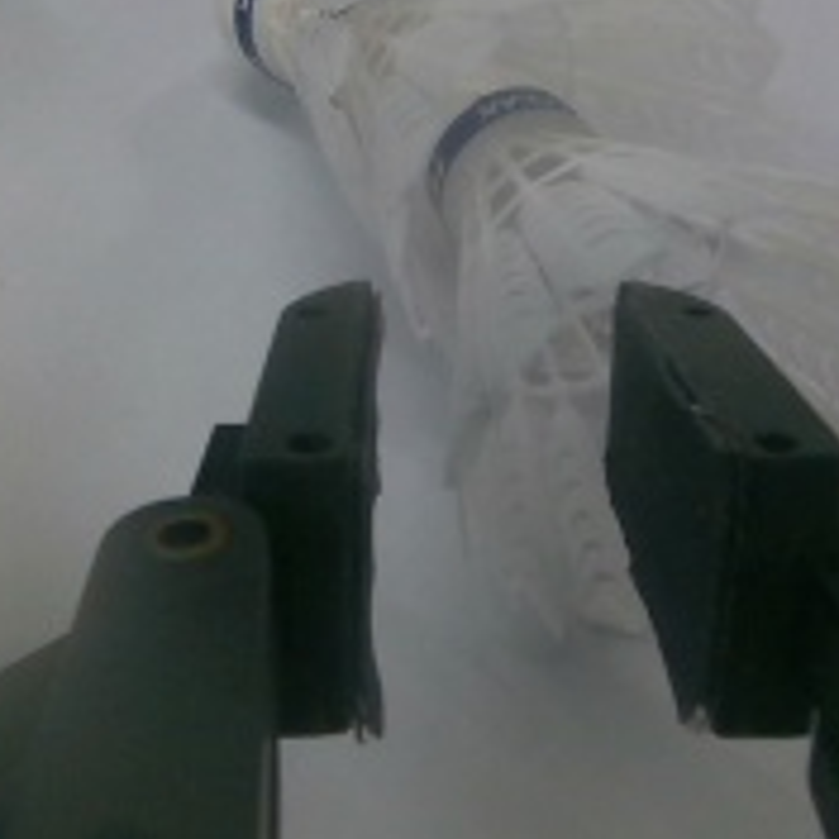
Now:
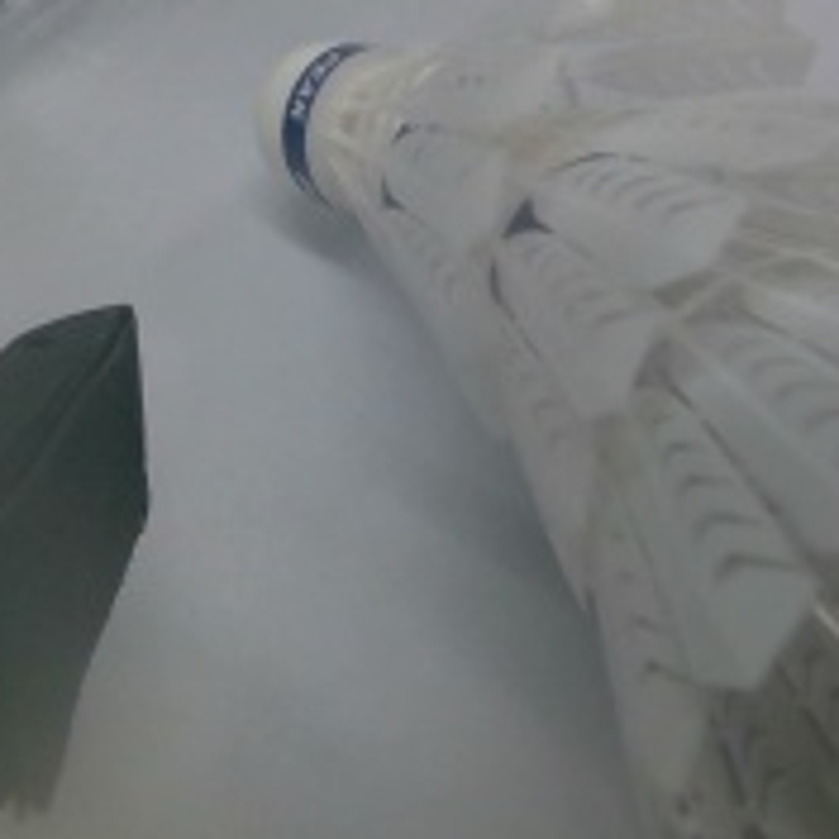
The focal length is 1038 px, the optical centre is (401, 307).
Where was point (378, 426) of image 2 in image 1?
[298, 231]
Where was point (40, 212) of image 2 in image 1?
[46, 72]
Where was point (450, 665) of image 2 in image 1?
hidden
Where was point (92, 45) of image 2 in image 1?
out of view
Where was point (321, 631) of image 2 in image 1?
[239, 367]
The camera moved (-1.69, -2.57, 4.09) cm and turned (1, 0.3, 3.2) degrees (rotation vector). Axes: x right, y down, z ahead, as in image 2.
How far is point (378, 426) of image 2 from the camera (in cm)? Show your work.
Same point in image 1: (298, 231)
Lens distortion: small
Corrected for the turn = (298, 231) rotated by (-1, -0.3, -3.2) degrees = (289, 255)
Shift in y = 255 - 426 = -171 px
Pixels from centre = 255 - 307 = -52 px
Depth = (focal length × move down - pixels from centre × move ahead) / shift = (1038 × (-2.57) - (-52) × 4.09) / (-171) = (-2667.66 - (-212.68)) / (-171) = -2454.98 / (-171) = 14.4 cm
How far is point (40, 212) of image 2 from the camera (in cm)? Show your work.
Same point in image 1: (46, 72)
Lens distortion: small
Corrected for the turn = (46, 72) rotated by (-1, -0.3, -3.2) degrees = (29, 111)
Shift in y = 111 - 212 = -101 px
Pixels from centre = 111 - 307 = -196 px
Depth = (focal length × move down - pixels from centre × move ahead) / shift = (1038 × (-2.57) - (-196) × 4.09) / (-101) = (-2667.66 - (-801.64)) / (-101) = -1866.02 / (-101) = 18.5 cm
